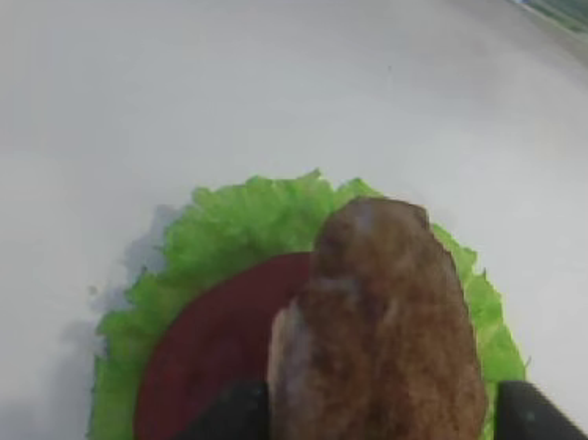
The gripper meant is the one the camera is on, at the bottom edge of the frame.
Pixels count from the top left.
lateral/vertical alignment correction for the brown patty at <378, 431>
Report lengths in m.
left 0.001 metres / up 0.008 metres

